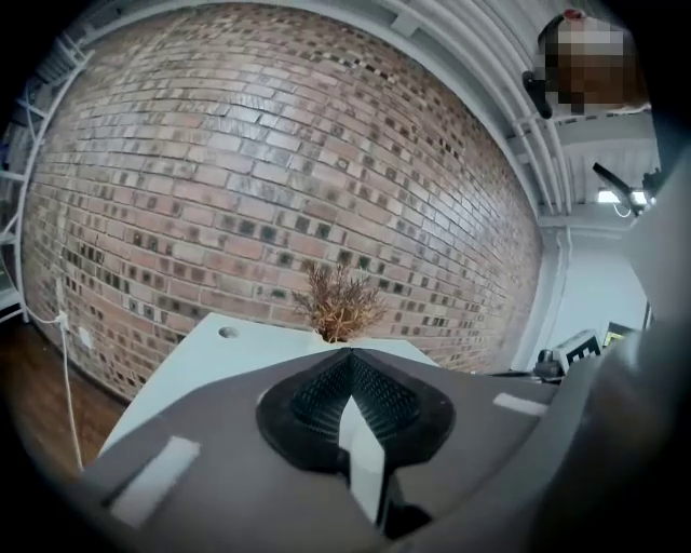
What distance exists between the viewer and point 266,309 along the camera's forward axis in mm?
490

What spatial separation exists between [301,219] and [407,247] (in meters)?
0.425

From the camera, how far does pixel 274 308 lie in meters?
0.500

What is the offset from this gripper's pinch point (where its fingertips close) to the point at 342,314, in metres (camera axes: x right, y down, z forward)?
(-0.018, 0.036, 0.220)

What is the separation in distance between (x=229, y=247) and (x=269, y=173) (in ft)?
0.846

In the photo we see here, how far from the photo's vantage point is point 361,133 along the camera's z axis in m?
0.501

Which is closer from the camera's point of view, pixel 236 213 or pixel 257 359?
pixel 257 359

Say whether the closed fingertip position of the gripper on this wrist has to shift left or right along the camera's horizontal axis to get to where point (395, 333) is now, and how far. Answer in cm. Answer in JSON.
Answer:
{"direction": "right", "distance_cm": 20.9}

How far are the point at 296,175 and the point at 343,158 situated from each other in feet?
0.585

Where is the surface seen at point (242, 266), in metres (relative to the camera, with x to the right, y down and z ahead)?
(-0.320, -0.017, 0.448)

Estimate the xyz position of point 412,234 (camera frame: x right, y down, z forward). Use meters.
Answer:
(0.273, -0.154, 0.645)

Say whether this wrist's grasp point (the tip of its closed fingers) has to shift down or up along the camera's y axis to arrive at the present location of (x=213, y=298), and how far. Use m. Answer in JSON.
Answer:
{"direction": "down", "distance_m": 0.031}

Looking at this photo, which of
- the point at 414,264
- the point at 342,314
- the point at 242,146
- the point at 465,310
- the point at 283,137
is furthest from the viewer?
the point at 465,310

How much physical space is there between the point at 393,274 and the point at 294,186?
0.482 m

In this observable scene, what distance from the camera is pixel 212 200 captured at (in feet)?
1.256

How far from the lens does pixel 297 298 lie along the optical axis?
52.2 cm

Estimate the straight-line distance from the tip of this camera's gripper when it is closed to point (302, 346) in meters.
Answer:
0.407

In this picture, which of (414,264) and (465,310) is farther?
(465,310)

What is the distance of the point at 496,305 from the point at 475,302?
417 mm

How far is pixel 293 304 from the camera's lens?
51.9cm

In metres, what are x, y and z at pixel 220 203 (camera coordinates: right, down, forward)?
(-0.378, -0.204, 0.395)

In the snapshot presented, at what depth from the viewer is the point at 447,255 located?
74.0 cm

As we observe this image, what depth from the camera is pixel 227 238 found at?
419 millimetres

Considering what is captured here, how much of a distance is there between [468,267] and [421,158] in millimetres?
644

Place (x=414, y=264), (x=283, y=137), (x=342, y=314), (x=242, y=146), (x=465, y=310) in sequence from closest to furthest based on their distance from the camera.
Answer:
1. (x=342, y=314)
2. (x=242, y=146)
3. (x=283, y=137)
4. (x=414, y=264)
5. (x=465, y=310)

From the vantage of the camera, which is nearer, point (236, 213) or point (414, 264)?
point (236, 213)

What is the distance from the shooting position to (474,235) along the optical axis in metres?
0.813
